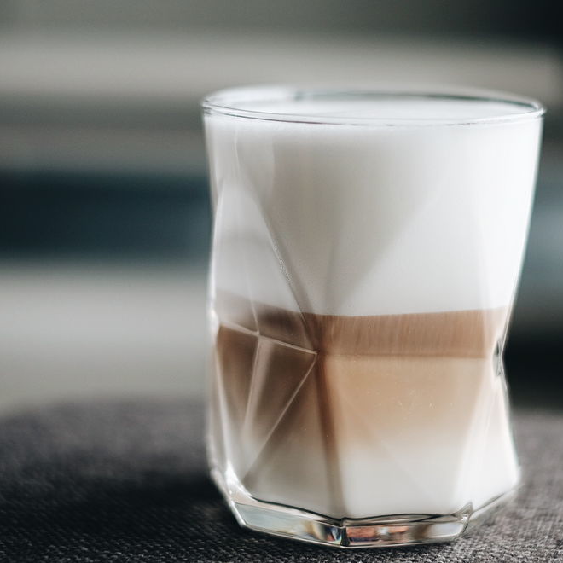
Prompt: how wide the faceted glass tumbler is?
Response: About 71 millimeters across.

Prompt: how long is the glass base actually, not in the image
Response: About 67 millimeters.

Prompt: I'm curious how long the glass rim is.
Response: around 89 millimeters

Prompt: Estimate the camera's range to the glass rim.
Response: About 437 millimeters.

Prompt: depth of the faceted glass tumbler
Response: 379 millimeters from the camera.

